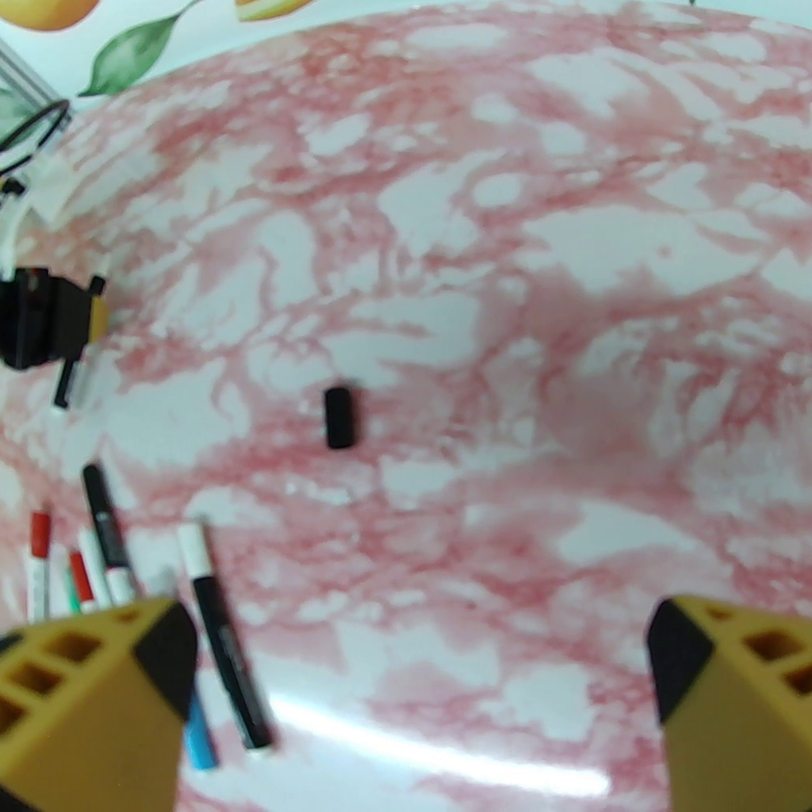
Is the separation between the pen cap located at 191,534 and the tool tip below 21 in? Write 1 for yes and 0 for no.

1

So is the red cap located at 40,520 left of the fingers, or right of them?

Left.

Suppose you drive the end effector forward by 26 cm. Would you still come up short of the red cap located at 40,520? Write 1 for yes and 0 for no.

0

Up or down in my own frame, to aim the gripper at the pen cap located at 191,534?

Down.

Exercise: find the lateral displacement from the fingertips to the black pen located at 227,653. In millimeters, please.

109 mm left.

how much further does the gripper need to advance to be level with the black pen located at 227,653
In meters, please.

0.092 m.

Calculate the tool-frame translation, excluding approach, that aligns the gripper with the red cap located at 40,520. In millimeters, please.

303 mm left, 157 mm down.

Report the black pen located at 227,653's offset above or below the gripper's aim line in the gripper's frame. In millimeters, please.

158 mm down.

